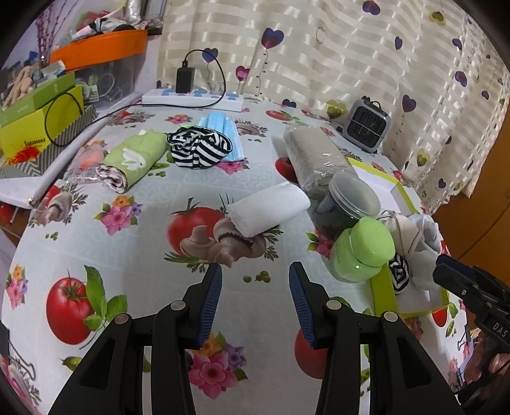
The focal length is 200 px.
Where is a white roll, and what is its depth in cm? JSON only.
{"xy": [264, 209], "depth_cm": 20.9}
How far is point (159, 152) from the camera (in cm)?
24.1
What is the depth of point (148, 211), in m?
0.193
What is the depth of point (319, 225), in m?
0.236
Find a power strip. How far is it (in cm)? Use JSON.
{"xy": [200, 97], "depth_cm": 39.0}
